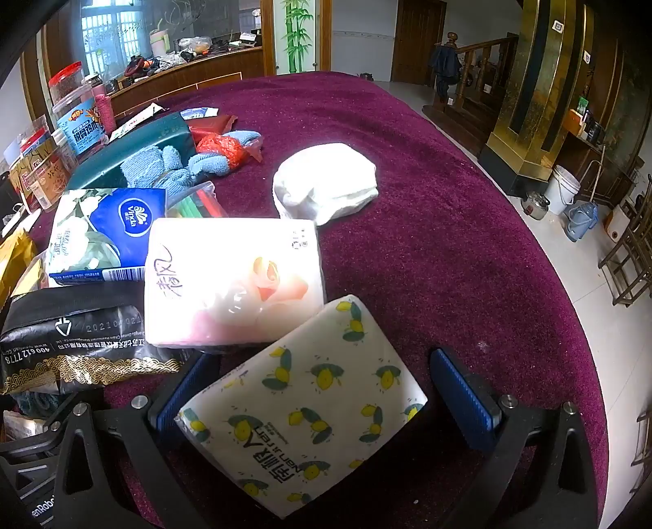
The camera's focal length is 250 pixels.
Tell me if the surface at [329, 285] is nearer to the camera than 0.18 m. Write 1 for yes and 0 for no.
1
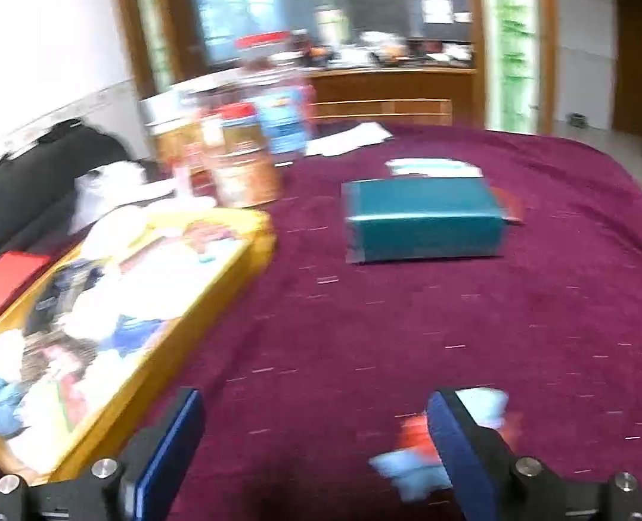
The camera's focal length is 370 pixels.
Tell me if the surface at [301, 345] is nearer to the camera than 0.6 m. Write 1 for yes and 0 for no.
1
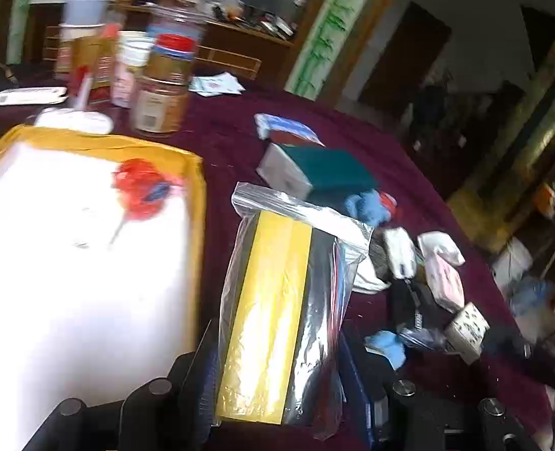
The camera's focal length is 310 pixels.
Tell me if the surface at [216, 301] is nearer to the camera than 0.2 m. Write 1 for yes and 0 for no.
0
